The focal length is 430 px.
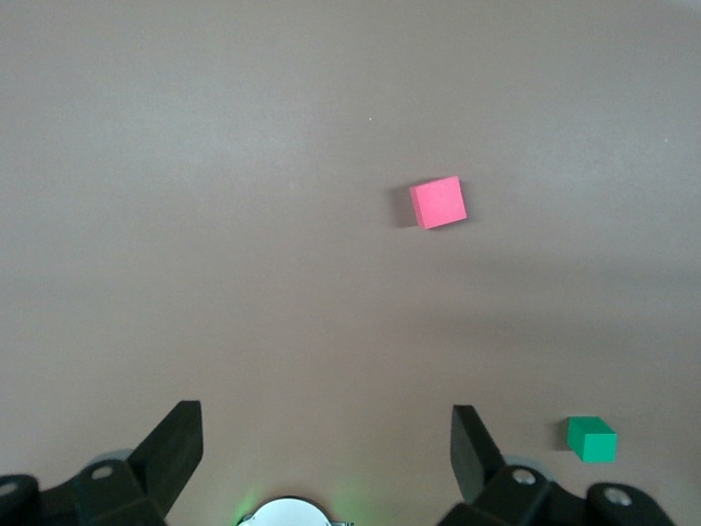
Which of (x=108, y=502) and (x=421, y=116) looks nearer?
(x=108, y=502)

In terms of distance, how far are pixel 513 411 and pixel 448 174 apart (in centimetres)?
40.1

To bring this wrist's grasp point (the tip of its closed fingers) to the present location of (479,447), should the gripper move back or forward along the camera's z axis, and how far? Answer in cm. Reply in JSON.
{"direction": "back", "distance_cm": 4.3}

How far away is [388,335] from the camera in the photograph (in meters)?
0.67

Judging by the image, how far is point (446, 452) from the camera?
71.2cm

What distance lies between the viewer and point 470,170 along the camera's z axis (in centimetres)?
62.5

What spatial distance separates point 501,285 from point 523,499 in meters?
0.59

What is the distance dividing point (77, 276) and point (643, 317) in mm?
895

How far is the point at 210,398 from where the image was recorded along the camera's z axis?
2.285 ft

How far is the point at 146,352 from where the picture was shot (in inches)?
26.86

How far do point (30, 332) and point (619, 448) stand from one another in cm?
99.1

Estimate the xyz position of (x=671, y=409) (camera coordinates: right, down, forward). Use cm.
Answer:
(52.6, 23.4, 69.6)

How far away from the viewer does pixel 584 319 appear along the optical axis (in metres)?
0.67

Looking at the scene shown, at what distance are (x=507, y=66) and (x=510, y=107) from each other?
0.06 meters

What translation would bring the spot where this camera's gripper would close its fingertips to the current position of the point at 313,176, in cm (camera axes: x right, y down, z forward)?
(-4.9, -19.6, 46.4)

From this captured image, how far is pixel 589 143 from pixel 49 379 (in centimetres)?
92.5

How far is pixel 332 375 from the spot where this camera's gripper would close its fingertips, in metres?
0.54

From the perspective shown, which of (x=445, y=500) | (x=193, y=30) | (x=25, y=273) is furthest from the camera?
(x=445, y=500)

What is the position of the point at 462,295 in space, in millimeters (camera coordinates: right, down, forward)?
(169, 43, 661)

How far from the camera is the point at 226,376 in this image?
27.13 inches

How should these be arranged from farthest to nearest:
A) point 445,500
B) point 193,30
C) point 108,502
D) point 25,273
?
1. point 445,500
2. point 25,273
3. point 193,30
4. point 108,502

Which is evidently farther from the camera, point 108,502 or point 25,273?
point 25,273

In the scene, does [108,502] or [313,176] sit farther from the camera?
[313,176]

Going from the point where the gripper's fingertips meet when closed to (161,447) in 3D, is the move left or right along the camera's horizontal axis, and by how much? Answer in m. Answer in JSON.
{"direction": "left", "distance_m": 0.044}

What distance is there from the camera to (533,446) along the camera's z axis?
2.329 ft

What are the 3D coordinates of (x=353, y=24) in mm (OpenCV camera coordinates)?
(-1, -339, 588)

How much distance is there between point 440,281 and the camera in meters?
0.66
